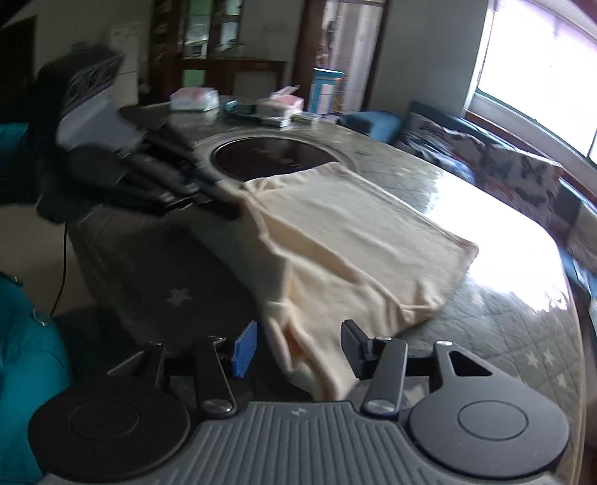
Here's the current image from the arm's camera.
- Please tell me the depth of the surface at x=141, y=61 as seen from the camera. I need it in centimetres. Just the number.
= 326.3
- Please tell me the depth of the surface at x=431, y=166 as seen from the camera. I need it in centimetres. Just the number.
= 59.8
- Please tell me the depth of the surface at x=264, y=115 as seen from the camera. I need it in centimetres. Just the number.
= 63.7
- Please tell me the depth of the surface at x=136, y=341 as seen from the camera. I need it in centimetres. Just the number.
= 17.7
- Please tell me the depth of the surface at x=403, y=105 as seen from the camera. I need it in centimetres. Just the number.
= 185.2
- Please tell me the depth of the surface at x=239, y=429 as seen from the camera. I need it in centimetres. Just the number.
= 4.8
